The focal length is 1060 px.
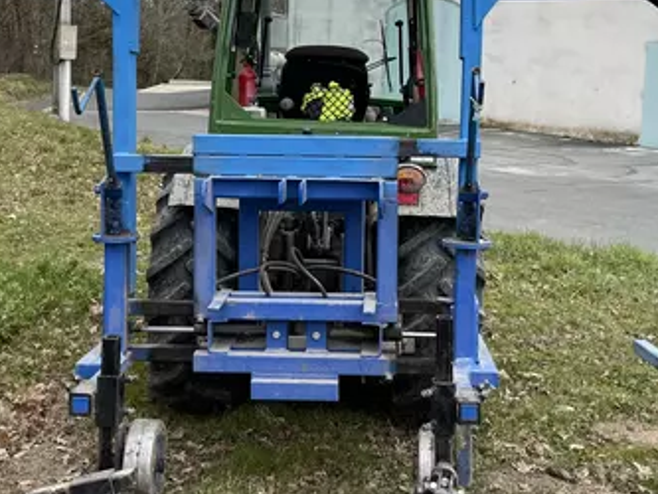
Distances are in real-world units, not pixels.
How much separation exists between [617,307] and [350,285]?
3.63 meters

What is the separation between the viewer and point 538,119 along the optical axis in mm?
23981

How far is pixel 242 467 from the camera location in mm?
4805

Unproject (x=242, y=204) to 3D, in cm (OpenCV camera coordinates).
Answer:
(-40, -20, 483)

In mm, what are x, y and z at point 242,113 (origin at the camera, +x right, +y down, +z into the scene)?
(-461, -708, 5577)

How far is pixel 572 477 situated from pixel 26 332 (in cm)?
349

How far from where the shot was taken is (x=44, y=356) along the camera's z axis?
6293 mm

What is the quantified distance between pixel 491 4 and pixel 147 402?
271cm

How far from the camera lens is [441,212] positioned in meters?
5.07

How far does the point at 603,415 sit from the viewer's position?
579 cm

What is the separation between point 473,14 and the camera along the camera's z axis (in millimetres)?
4170

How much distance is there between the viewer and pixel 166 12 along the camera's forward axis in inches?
1595

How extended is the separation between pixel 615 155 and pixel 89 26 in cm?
2260

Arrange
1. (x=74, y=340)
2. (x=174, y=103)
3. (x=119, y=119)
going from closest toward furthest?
(x=119, y=119)
(x=74, y=340)
(x=174, y=103)

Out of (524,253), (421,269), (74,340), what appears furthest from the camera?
(524,253)

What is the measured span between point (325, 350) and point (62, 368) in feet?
7.13

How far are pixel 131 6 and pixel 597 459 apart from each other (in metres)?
3.03

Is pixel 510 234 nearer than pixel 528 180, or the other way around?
pixel 510 234

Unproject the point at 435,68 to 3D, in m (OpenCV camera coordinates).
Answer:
(0.57, -0.95, 5.60)

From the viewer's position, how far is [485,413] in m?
5.70

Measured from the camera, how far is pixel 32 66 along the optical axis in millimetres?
37623

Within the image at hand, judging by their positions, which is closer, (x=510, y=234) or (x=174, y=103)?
(x=510, y=234)

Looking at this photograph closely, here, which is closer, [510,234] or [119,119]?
[119,119]
